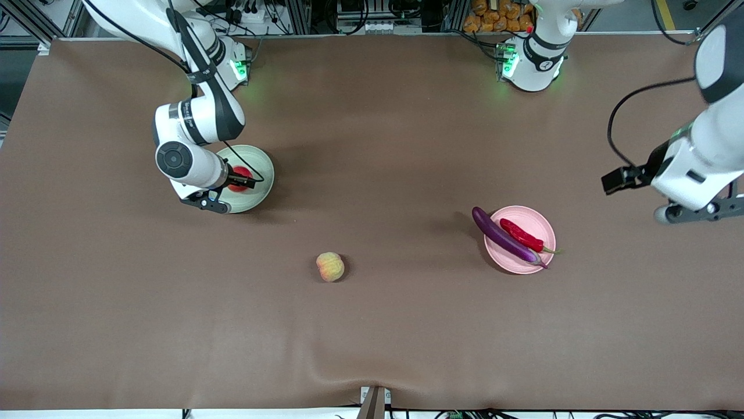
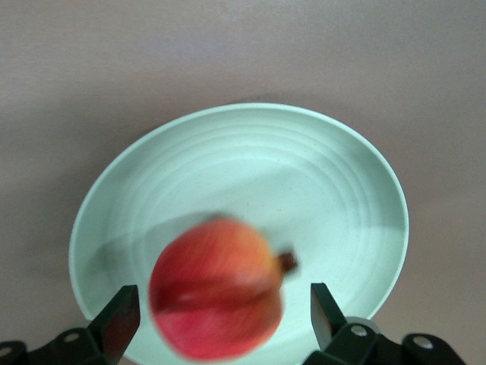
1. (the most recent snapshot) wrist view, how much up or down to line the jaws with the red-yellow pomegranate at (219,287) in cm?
0.7 up
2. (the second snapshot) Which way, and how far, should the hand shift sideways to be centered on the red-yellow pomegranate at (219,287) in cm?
0.3 to the left
